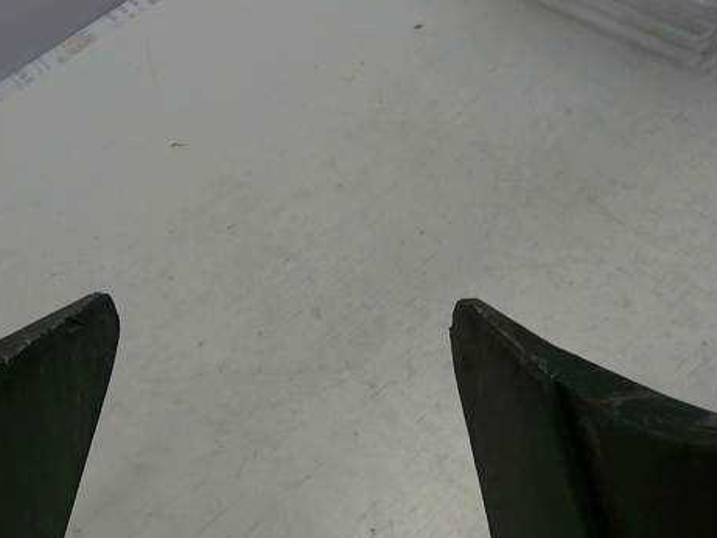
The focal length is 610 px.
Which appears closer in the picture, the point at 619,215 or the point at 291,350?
the point at 291,350

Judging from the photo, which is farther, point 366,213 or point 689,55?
point 689,55

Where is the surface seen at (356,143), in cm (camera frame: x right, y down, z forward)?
(-0.2, -8.6, 41.6)

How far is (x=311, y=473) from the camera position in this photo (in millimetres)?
306

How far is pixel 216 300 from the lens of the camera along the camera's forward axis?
1.194 ft

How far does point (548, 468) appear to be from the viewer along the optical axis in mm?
94

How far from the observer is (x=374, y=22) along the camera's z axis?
48.1 cm

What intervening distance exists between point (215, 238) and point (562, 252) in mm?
209

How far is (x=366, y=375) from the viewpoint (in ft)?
1.083

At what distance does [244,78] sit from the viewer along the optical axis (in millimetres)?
466

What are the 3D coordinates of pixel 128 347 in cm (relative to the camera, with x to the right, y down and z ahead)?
(-13.7, 4.7, 35.3)

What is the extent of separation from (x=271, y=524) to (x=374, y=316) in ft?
0.396

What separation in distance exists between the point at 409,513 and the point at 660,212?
22.0 cm

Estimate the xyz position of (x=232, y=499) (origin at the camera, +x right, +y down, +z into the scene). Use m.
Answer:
(-0.063, 0.115, 0.304)

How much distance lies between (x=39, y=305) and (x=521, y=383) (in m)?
0.357

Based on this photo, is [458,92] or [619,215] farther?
[458,92]

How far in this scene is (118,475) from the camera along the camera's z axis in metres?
0.315

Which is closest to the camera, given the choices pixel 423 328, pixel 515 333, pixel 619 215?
pixel 515 333

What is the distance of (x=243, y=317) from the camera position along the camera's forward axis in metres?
0.356

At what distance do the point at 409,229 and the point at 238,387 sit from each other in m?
0.138

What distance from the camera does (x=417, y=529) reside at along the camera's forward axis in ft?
0.948

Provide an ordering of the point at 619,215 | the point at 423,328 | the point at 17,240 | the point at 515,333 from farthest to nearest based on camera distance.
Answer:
the point at 17,240 → the point at 619,215 → the point at 423,328 → the point at 515,333

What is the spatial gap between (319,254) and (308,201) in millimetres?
42
